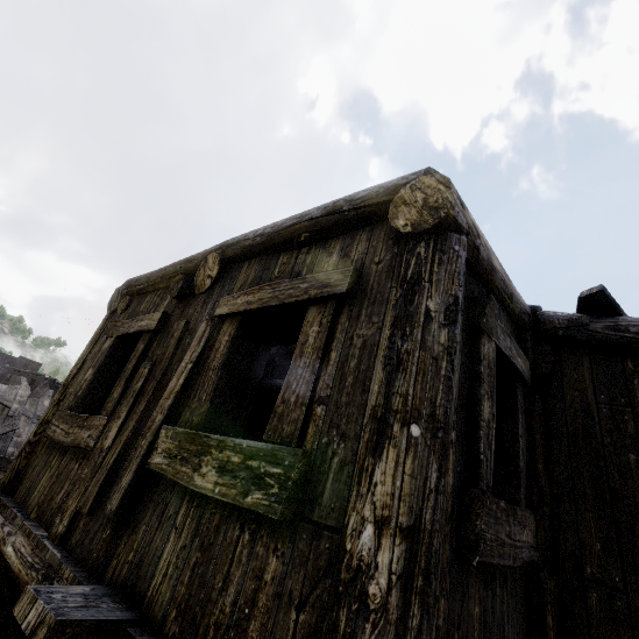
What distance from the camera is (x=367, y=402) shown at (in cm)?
180

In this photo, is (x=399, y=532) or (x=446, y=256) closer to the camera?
(x=399, y=532)

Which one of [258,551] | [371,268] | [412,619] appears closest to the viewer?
[412,619]

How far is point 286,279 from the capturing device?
2.68 metres

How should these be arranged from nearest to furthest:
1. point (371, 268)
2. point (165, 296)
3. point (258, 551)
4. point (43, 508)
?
point (258, 551) → point (371, 268) → point (43, 508) → point (165, 296)

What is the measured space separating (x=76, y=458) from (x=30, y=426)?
1359cm

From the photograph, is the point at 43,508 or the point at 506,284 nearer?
the point at 506,284

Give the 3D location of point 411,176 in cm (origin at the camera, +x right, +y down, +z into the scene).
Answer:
(62, -96, 249)

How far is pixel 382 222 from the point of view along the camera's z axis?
2541 millimetres

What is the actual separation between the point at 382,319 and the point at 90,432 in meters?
2.96

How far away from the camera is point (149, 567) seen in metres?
2.13

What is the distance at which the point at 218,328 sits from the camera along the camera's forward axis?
3.11 metres

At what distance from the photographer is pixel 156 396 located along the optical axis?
3137mm

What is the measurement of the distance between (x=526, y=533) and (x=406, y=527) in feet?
5.20

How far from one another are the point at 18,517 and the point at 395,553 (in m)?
3.57

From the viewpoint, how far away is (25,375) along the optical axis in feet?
186

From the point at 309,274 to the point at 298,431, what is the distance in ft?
4.03

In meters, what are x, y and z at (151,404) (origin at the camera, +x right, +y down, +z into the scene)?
(-1.40, 0.71, 3.11)

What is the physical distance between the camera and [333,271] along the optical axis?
95.1 inches

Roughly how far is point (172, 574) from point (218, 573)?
0.37 m

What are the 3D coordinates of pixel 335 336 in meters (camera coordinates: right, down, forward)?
(0.10, 0.10, 2.19)

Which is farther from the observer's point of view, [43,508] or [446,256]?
[43,508]

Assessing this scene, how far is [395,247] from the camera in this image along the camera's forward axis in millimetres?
2316
